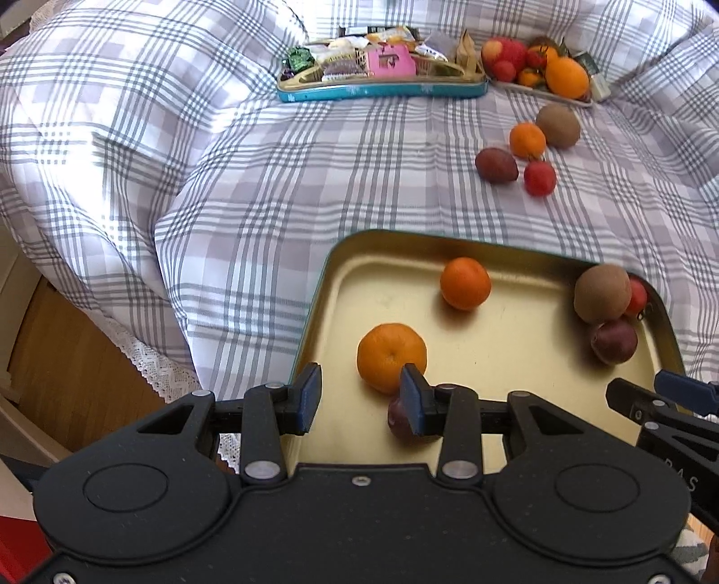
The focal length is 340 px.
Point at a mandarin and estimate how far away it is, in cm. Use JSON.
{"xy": [393, 345], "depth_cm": 20.0}
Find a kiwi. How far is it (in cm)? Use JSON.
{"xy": [602, 290], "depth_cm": 21.6}
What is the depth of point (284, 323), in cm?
26.6
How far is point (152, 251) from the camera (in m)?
0.321
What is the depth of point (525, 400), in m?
0.088
